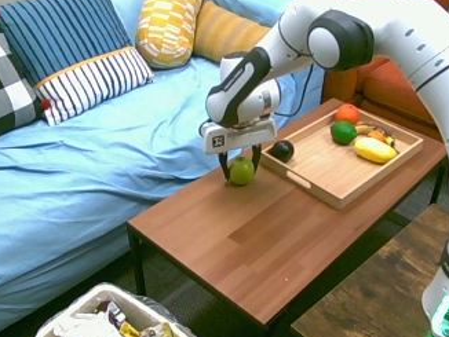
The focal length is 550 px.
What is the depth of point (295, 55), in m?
1.057
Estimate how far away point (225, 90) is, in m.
1.183
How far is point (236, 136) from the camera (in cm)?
140.4
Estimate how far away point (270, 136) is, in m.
1.440
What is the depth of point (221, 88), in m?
1.196
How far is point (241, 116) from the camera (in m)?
1.219
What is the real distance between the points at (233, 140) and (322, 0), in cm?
52.2
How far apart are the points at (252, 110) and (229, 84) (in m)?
0.097
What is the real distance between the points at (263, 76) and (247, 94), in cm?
6.4
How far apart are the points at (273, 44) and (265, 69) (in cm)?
5.0
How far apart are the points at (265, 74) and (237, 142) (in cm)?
34.8
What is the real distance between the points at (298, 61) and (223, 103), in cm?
20.7
